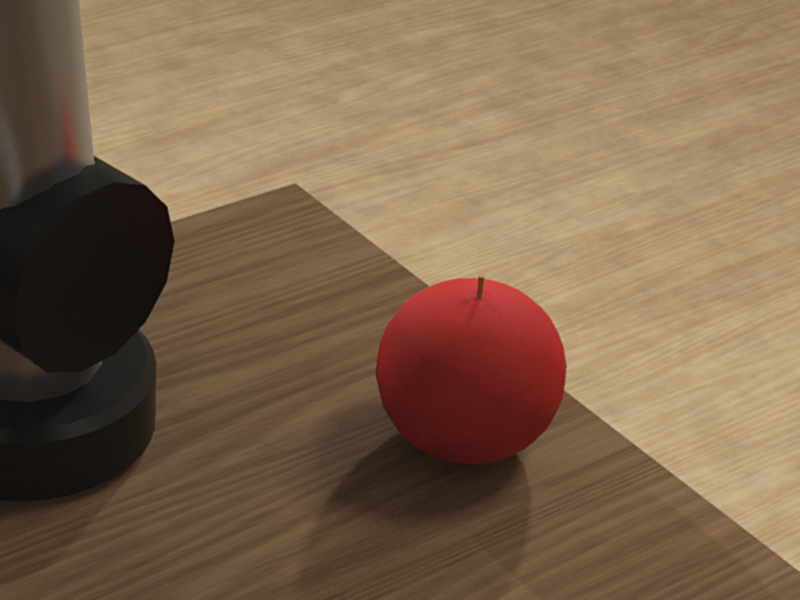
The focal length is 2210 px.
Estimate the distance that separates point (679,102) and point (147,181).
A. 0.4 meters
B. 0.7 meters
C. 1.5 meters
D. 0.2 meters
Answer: B
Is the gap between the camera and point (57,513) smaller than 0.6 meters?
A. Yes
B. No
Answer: B
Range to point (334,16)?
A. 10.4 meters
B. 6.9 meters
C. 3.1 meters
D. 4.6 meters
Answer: C
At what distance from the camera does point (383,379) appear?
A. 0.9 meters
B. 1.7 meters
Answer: A
